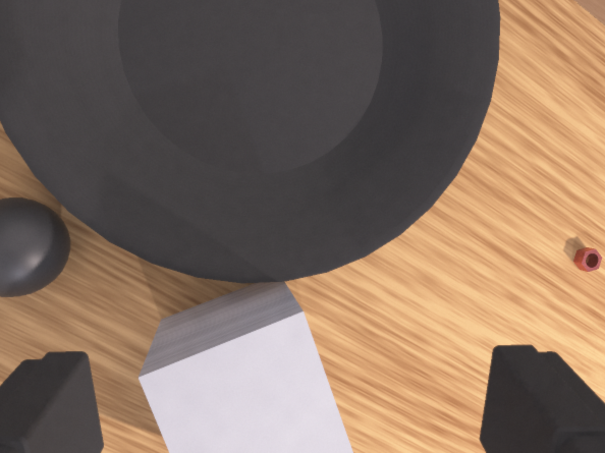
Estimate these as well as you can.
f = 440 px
Measured only along the gripper's pointing direction, how far away from the fingertips is the ball?
Answer: 44 mm in the pointing direction.
Give me the side offset to the plate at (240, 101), measured from the fingertips.
Answer: Approximately 19 mm left.
Horizontally speaking, is the block right of the tool tip? Answer yes or no.
Answer: No
What is the current distance between the fingertips and the nut?
Answer: Around 176 mm to the nut.
Going 200 mm along the direction the fingers point: short of the plate still? Answer yes or no.
Answer: No
Sighting down the gripper, is the surface at (236, 142) within 30 mm of that line? Answer yes or no.
Answer: No
